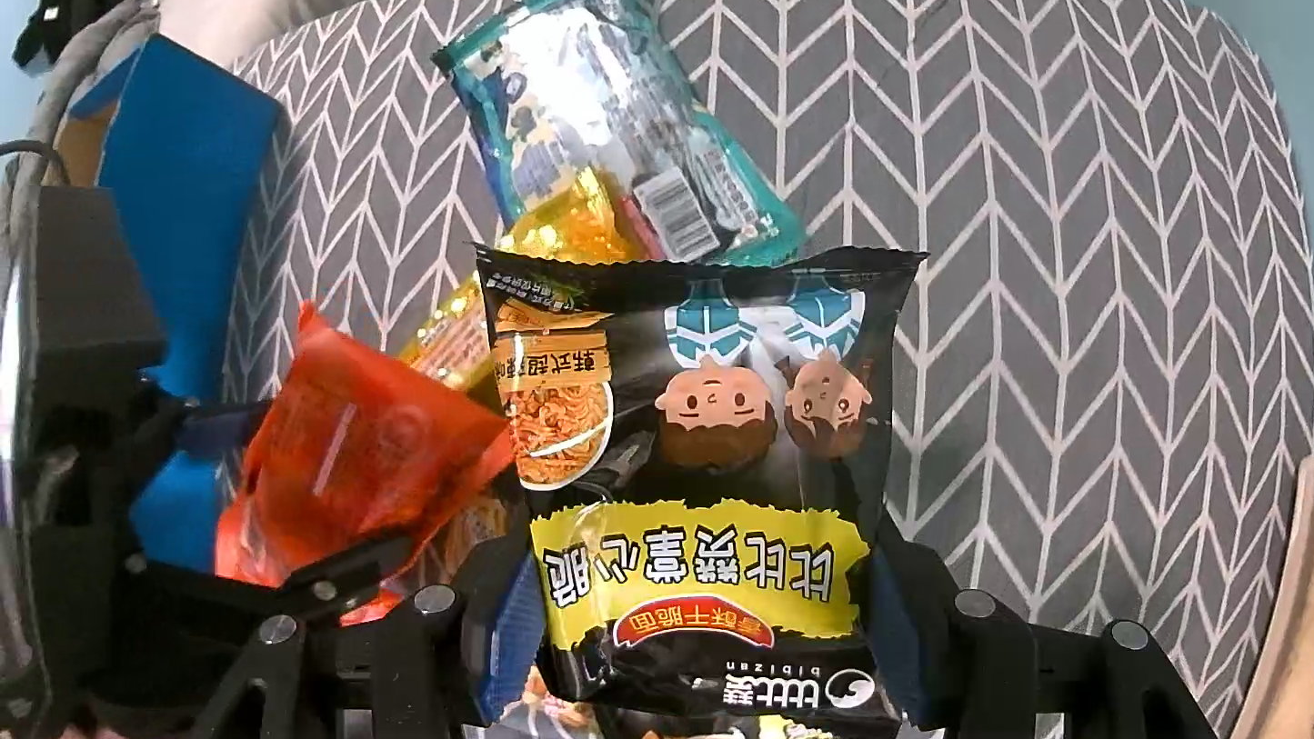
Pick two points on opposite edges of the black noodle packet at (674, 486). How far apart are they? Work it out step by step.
Physical span: about 6.4 cm
Edges: (520, 479), (882, 497)
Apparent span = sqrt((882 - 520)^2 + (497 - 479)^2) = 362 px
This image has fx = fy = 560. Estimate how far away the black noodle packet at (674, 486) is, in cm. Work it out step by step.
Distance from the camera = focal length * physical span / apparent span = 560 * 6.4 / 362 = 9.9 cm
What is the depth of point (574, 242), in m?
0.181
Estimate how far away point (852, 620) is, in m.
0.091
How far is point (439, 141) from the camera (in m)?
0.223
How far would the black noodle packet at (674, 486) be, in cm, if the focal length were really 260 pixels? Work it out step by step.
Distance from the camera = focal length * physical span / apparent span = 260 * 6.4 / 362 = 4.6 cm
